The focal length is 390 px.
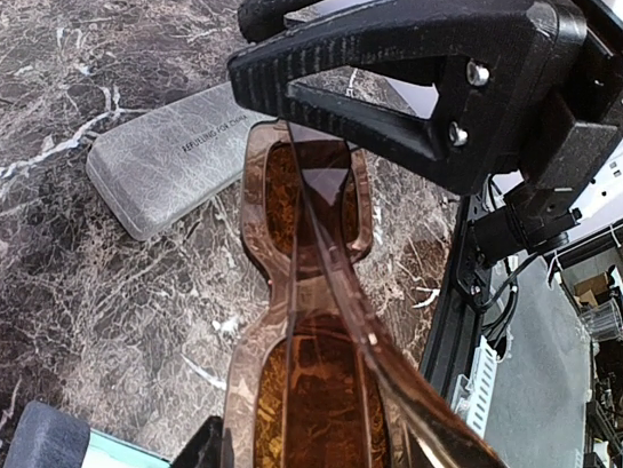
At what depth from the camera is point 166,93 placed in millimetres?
285

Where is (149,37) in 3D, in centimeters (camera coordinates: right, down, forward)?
(-14.3, -17.3, 29.6)

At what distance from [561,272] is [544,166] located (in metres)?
0.814

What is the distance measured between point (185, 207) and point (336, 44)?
162mm

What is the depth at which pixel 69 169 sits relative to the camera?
0.213 meters

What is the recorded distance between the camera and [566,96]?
0.077 metres

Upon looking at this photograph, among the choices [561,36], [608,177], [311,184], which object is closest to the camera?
[561,36]

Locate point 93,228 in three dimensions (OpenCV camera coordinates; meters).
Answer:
(-0.131, -0.003, 0.211)

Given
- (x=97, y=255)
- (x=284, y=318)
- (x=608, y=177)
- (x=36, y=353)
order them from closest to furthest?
(x=284, y=318)
(x=36, y=353)
(x=97, y=255)
(x=608, y=177)

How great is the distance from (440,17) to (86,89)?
0.261 m

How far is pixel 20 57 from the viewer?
0.689 feet

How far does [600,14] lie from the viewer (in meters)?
0.076

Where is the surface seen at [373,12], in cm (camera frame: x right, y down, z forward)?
(1.5, -5.2, 8.1)

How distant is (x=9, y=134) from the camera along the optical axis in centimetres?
19.2

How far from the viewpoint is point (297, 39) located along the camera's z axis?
88 mm

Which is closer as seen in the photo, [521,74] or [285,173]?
[521,74]

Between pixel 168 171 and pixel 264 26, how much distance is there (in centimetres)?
12.4

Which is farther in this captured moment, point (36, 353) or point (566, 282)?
point (566, 282)

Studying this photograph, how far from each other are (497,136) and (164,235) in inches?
8.20

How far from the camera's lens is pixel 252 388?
8.8 centimetres

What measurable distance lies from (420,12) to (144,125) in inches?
7.64

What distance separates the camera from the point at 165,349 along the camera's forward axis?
0.694ft

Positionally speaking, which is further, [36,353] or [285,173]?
[36,353]
